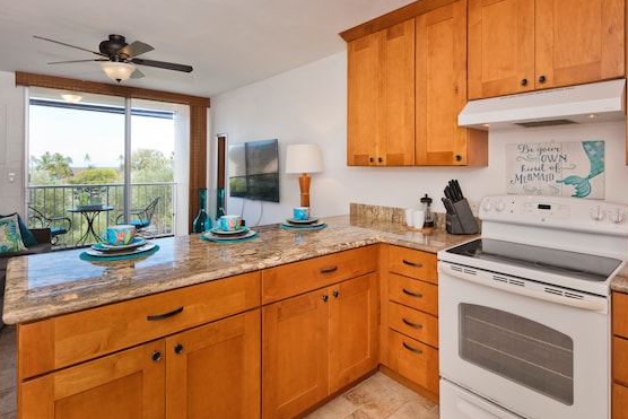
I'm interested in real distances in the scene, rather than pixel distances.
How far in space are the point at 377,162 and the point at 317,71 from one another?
1.47 meters

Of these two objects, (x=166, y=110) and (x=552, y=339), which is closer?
(x=552, y=339)

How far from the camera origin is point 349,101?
281cm

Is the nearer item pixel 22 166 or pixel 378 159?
pixel 378 159

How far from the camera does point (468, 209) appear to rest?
2.26 metres

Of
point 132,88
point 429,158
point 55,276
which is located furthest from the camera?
point 132,88

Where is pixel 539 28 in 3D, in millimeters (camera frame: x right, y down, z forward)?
(1163, -932, 1779)

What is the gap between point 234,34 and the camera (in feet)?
9.72

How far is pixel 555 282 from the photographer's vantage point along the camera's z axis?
1.39 meters

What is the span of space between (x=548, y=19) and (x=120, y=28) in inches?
118

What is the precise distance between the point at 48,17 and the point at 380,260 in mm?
2978

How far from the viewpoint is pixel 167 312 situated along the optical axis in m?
1.33

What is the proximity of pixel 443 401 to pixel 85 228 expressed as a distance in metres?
5.28

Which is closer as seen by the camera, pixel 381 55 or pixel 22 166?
pixel 381 55

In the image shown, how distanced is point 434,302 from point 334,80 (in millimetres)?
2320

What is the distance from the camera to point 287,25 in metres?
2.74

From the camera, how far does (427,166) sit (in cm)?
253

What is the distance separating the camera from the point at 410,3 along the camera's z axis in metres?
2.32

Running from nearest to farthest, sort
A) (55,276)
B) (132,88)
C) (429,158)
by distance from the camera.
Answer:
(55,276), (429,158), (132,88)

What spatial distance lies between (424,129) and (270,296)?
1476 mm

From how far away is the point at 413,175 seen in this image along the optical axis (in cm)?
275

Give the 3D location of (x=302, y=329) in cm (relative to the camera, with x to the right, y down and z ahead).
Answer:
(-6, 60, 180)

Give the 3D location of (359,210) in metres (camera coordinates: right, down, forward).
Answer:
(0.41, 0.01, 3.19)
